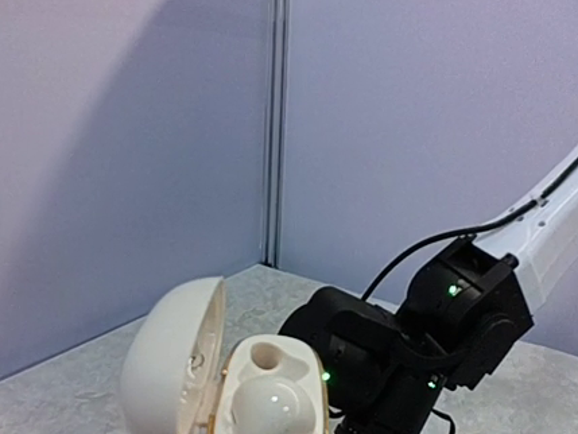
Depth reading at the point at (57, 70) in centimetres? -> About 54.1 centimetres.
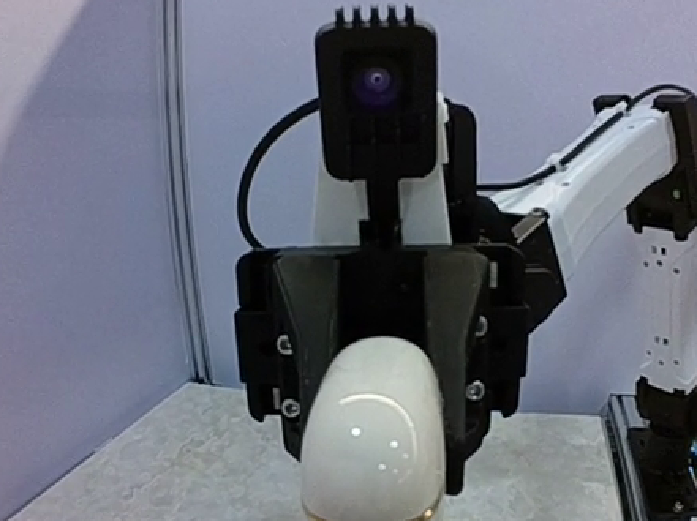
Depth reading at the point at (282, 284) in centimetres? -> About 15.3 centimetres.
